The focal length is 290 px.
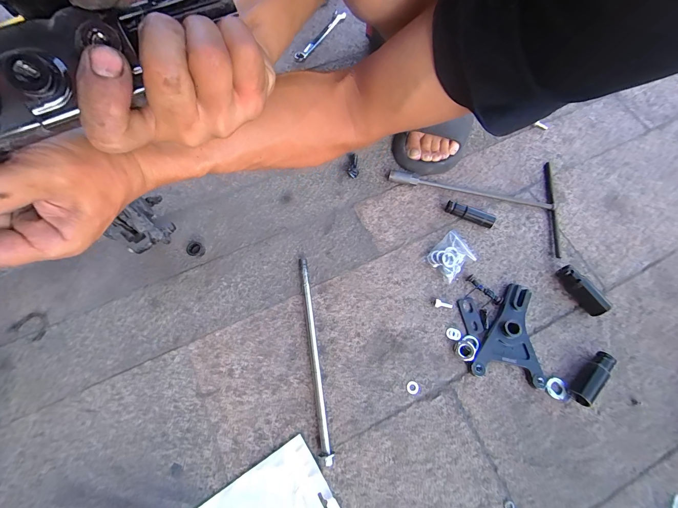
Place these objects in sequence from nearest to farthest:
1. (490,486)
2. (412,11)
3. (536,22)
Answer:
(536,22), (412,11), (490,486)

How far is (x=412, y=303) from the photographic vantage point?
1.433 ft

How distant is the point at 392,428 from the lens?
38.3 centimetres

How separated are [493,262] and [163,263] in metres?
0.506

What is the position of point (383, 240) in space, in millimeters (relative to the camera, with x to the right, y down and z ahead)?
(71, -21, 469)

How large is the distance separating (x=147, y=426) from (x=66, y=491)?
4.02 inches

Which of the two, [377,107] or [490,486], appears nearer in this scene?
[377,107]

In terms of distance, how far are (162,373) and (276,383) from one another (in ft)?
0.497

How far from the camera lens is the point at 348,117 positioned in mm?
267

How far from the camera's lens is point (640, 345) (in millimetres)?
452

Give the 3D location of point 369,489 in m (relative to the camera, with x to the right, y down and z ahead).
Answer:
(0.037, 0.288, 0.359)

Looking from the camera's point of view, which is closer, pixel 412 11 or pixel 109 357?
pixel 412 11

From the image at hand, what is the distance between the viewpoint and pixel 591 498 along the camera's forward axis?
0.367 m

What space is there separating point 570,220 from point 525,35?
412 mm

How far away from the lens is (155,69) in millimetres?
138

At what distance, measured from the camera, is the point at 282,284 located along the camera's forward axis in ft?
1.441

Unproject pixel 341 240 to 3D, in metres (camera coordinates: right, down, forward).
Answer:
(0.004, -0.022, 0.466)

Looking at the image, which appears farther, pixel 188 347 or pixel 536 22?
pixel 188 347

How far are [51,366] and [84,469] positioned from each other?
0.136 meters

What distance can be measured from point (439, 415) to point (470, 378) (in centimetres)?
6.6

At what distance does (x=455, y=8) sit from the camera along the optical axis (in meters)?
0.189

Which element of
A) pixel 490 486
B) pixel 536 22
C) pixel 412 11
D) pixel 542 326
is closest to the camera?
pixel 536 22

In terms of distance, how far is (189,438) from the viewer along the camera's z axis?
1.206 feet
